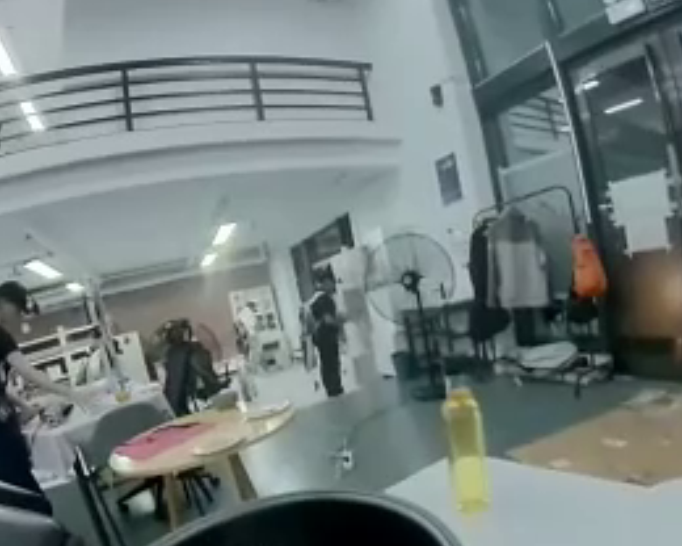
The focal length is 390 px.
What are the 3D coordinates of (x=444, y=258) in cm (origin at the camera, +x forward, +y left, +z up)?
(370.5, -97.5, 15.4)

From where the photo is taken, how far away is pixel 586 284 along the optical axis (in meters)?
2.367

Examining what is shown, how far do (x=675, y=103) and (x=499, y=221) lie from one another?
1.505 metres

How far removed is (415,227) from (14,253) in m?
4.574

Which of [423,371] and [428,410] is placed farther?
[423,371]

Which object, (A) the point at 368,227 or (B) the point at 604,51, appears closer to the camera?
(B) the point at 604,51

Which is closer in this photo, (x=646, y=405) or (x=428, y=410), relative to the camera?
(x=646, y=405)

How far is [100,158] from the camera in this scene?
119.56 inches

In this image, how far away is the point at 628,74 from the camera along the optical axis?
91.24 inches

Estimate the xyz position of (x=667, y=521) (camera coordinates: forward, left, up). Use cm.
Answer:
(26.9, -33.3, -23.4)

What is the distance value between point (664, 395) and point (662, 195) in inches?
52.71

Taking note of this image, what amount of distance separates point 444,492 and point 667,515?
28.3 cm

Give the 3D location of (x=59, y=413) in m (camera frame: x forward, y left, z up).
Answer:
(1.699, 1.447, -0.637)

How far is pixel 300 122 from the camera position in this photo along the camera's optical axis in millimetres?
3820

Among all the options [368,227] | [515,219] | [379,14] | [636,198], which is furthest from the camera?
[368,227]

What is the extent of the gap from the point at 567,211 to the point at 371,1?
3.319 metres

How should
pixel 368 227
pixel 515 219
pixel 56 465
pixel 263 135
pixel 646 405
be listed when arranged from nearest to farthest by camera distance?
pixel 56 465 < pixel 646 405 < pixel 515 219 < pixel 263 135 < pixel 368 227

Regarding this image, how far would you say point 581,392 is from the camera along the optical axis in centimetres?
243.3

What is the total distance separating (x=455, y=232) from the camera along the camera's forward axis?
371.6 cm

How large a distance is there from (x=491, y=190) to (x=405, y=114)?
50.26 inches

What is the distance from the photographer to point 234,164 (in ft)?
11.727

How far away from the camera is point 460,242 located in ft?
12.064

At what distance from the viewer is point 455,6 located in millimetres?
3645
